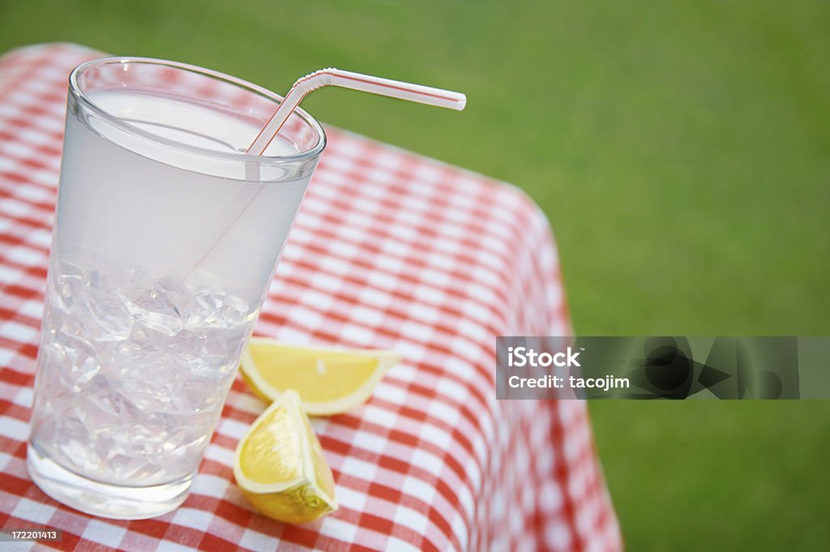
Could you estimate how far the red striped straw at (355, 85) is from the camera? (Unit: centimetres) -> 41.0 centimetres
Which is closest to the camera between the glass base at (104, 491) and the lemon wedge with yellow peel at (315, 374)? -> the glass base
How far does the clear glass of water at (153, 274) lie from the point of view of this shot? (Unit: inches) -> 15.8 inches
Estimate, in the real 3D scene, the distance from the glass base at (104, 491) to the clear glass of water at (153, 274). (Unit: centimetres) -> 8.6 centimetres
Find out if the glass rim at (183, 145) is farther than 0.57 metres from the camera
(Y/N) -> N
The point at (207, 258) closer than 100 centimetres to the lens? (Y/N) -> Y
